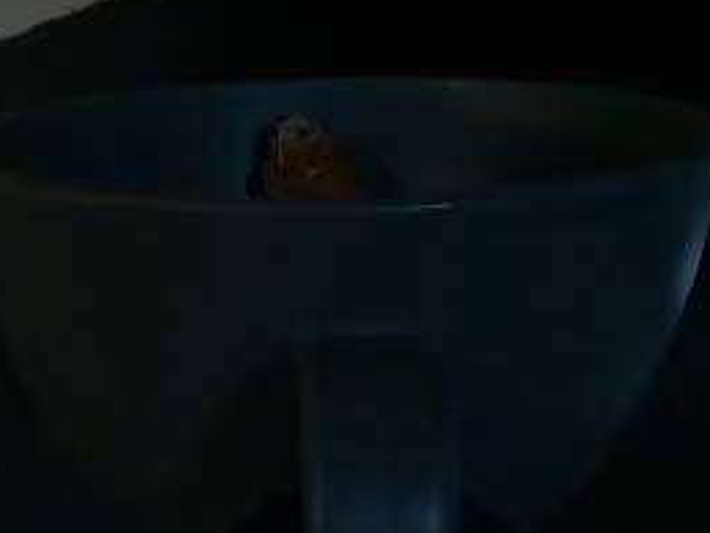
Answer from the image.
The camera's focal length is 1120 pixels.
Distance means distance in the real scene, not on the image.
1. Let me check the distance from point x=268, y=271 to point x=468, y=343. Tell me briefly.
Point x=268, y=271 and point x=468, y=343 are 2.1 centimeters apart.
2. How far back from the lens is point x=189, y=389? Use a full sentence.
From where the picture was taken, point x=189, y=389 is about 11.5 centimeters away.
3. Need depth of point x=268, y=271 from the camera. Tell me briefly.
The distance between the lens and point x=268, y=271 is 10.6 centimeters.
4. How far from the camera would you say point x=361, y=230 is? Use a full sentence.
Relative to the camera, point x=361, y=230 sits at a depth of 10.4 centimeters.
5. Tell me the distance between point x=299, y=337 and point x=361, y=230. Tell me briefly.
Point x=299, y=337 and point x=361, y=230 are 1.1 centimeters apart.
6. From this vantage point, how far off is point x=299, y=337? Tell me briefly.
Along the camera's viewing axis, point x=299, y=337 is 10.4 centimeters out.
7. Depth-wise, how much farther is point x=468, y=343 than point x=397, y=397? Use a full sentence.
Point x=468, y=343 is more remote from the camera than point x=397, y=397 by 2.1 centimeters.
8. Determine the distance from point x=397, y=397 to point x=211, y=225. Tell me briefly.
Between point x=397, y=397 and point x=211, y=225, the distance is 2.9 centimeters.
